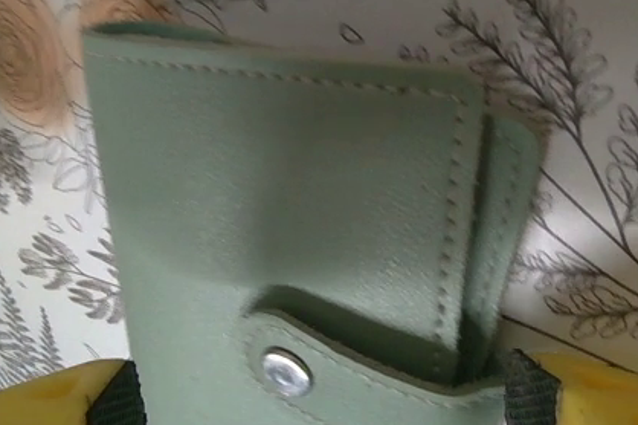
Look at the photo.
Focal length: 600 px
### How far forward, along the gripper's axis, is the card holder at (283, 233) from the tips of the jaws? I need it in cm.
1.4 centimetres.

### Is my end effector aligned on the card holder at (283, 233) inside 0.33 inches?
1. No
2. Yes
1

